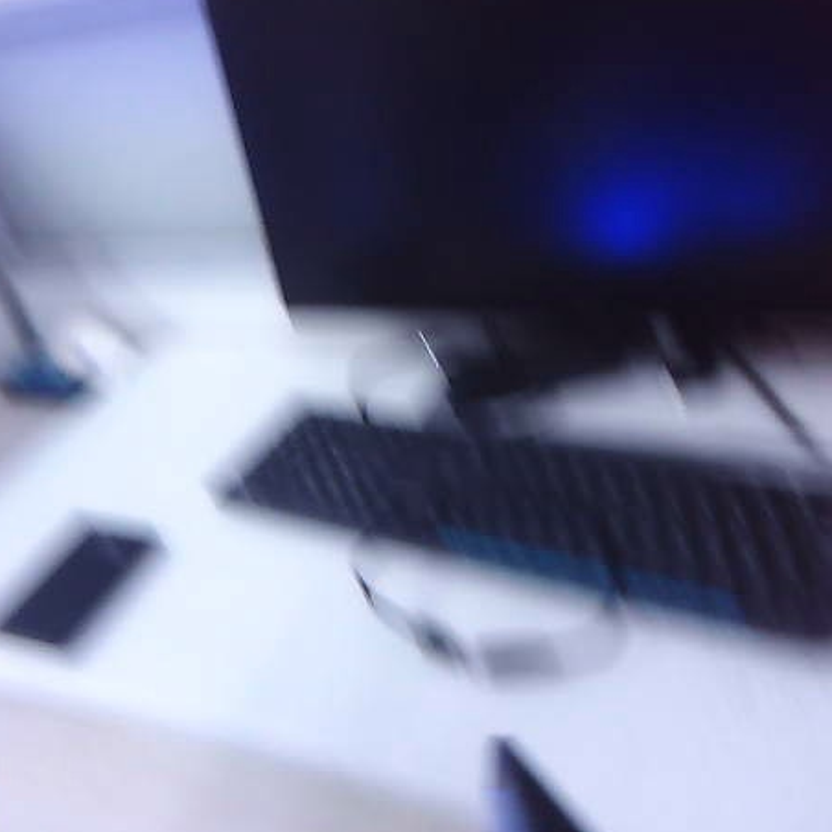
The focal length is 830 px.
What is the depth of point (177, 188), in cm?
85.8
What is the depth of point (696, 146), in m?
0.514
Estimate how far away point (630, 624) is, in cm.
49.7
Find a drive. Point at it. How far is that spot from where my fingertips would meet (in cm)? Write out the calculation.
Where the fingertips would meet: pixel (235, 755), depth ≈ 9.6 cm
Drive: pixel (74, 584), depth ≈ 63.2 cm
Ahead = object depth - fingertip depth = 63.2 - 9.6 = 53.6 cm
Right of the fingertips ≈ -17.2 cm
Down from the fingertips ≈ 7.9 cm
Straight-line distance = sqrt(ahead^2 + right^2 + down^2) = sqrt(53.6^2 + (-17.2)^2 + 7.9^2) = 56.8 cm
